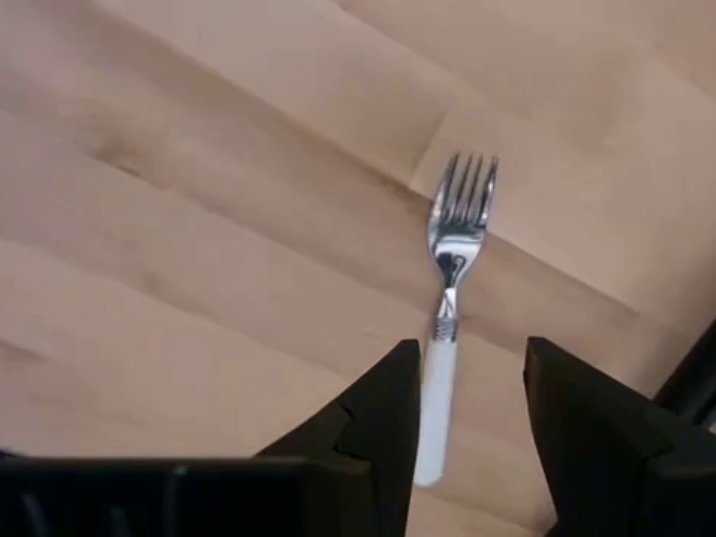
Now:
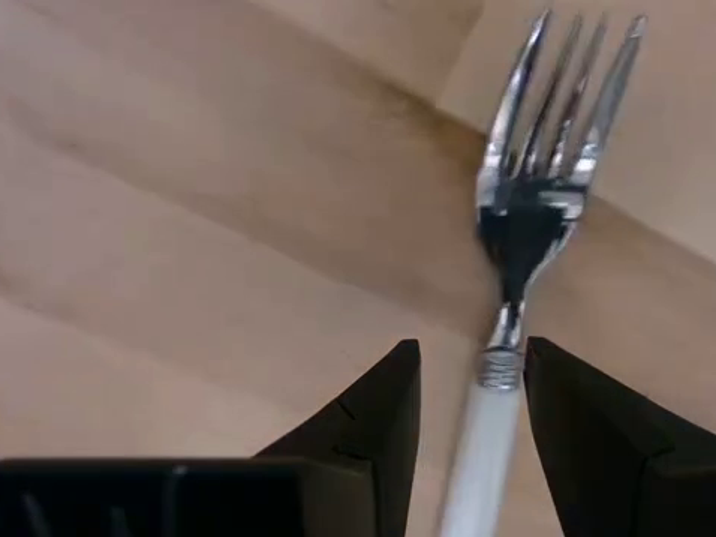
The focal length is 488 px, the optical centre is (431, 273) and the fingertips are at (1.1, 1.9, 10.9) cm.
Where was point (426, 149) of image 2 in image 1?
[403, 209]
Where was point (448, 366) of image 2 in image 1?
[414, 330]
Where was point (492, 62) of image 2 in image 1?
[434, 170]
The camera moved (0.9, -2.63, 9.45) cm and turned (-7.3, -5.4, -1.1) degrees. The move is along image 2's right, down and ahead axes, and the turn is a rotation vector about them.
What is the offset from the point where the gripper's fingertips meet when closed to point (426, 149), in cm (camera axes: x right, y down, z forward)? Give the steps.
In image 1: (403, 209)
Lens distortion: small
With the camera's turn undone = (403, 209) rotated by (7.3, 5.4, 1.1) degrees = (451, 144)
Shift in x = 451 − 426 = 25 px
Pixels from centre = 451 − 431 = 20 px
Depth = (focal length × move right − pixels from centre × move ahead) ÷ shift = (488 × 0.9 − 20 × 9.45) ÷ 25 = (439.2 − 189) ÷ 25 = 250.2 ÷ 25 = 10.0 cm
Right of the camera = (x − centre x) × depth ÷ focal length = (426 − 431) × 10.0 ÷ 488 = -0.1 cm
Down from the camera = (y − centre y) × depth ÷ focal length = (149 − 273) × 10.0 ÷ 488 = -2.5 cm
From the fingertips = (right, down, depth) − fingertips = (-0.1, -2.5, 10.0) − (1.1, 1.9, 10.9) = (-1.2, -4.4, -0.9) cm
Between the fingers? no
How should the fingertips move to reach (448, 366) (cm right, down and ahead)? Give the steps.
In image 1: (414, 330)
Lens distortion: small
With the camera's turn undone = (414, 330) rotated by (7.3, 5.4, 1.1) degrees = (460, 268)
Shift in y = 268 − 366 = -98 px
Pixels from centre = 268 − 273 = -5 px
Depth = (focal length × move down − pixels from centre × move ahead) ÷ shift = (488 × (-2.63) − (-5) × 9.45) ÷ (-98) = (-1283.44 − (-47.25)) ÷ (-98) = -1236.19 ÷ (-98) = 12.6 cm
Right of the camera = (x − centre x) × depth ÷ focal length = (448 − 431) × 12.6 ÷ 488 = 0.4 cm
Down from the camera = (y − centre y) × depth ÷ focal length = (366 − 273) × 12.6 ÷ 488 = 2.4 cm
From the fingertips = (right, down, depth) − fingertips = (0.4, 2.4, 12.6) − (1.1, 1.9, 10.9) = (-0.7, 0.5, 1.7) cm
Between the fingers? maybe
